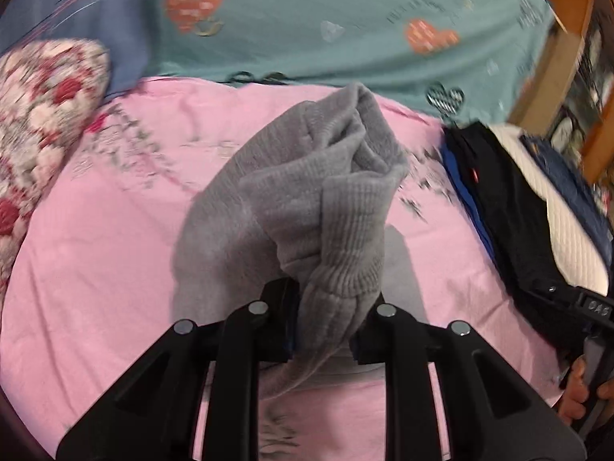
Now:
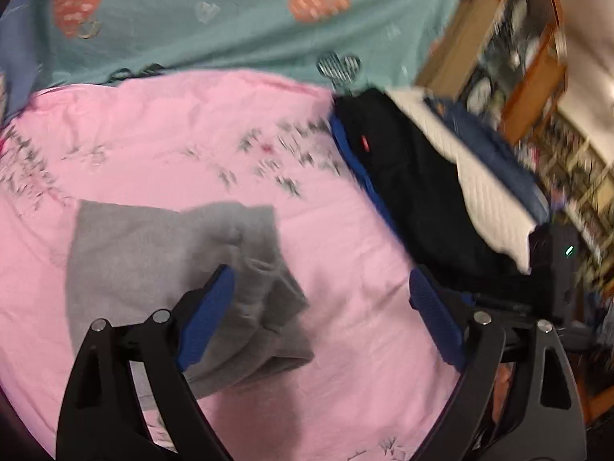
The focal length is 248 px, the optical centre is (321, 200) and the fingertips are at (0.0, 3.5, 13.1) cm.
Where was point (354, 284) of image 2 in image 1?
[462, 301]
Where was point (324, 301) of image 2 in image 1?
[438, 313]
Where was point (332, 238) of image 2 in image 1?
[446, 259]
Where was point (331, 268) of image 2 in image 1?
[444, 285]
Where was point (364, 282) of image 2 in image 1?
[470, 300]
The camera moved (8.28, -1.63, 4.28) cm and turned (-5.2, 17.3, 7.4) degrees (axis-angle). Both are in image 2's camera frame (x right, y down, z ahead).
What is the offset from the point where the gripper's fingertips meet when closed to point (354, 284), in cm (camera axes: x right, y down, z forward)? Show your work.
In image 1: (462, 301)
Lens distortion: too large to triangulate
Depth by eye ≈ 35.8 cm
Right of the camera ≈ 5.1 cm
Down from the camera ≈ 12.7 cm
Offset = (right, down, depth) - fingertips = (5.1, 12.7, 35.8) - (0.0, 3.5, 13.1) = (5.1, 9.2, 22.7) cm
Between the fingers? no
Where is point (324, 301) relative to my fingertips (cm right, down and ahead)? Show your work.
In image 1: (438, 313)
Lens distortion: too large to triangulate
Depth by eye ≈ 32.2 cm
Right of the camera ≈ 0.4 cm
Down from the camera ≈ 13.8 cm
Offset = (right, down, depth) - fingertips = (0.4, 13.8, 32.2) - (0.0, 3.5, 13.1) = (0.4, 10.3, 19.1) cm
Between the fingers? no
